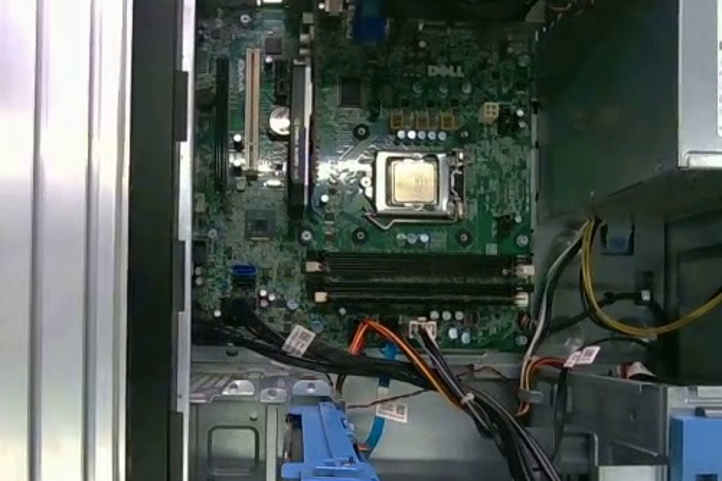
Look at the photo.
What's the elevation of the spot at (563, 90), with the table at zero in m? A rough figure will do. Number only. 0.05
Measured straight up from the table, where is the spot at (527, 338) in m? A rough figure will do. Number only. 0.02
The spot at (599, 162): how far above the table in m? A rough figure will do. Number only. 0.09
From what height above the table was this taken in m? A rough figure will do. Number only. 0.43
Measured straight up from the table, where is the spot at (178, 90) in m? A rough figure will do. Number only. 0.17
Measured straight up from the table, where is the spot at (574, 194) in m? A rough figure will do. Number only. 0.06
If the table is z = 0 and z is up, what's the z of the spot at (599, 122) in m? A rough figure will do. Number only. 0.09
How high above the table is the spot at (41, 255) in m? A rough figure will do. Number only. 0.00
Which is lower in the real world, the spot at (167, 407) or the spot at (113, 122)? spot at (113, 122)
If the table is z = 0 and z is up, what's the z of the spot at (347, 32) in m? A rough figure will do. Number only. 0.02
